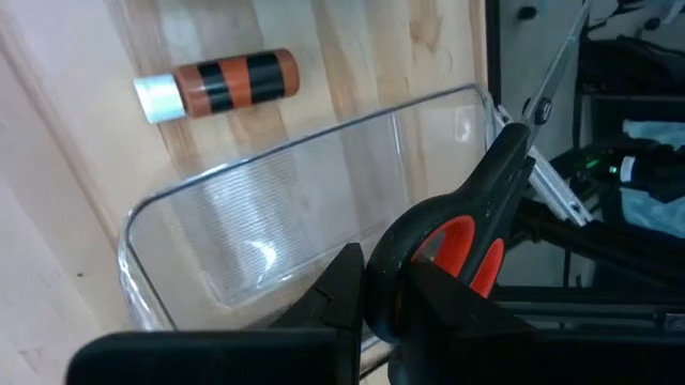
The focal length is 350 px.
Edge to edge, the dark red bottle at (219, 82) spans 3 cm.
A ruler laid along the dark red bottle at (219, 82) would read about 10 cm.
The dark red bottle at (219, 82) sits 21 cm from the camera.
